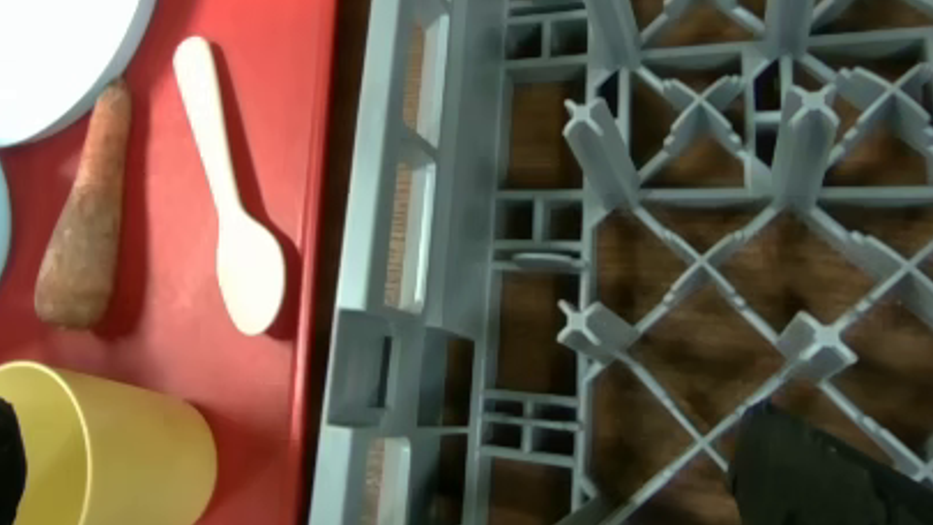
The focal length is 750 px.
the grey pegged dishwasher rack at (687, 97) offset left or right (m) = right 0.105
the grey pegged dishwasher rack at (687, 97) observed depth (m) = 0.256
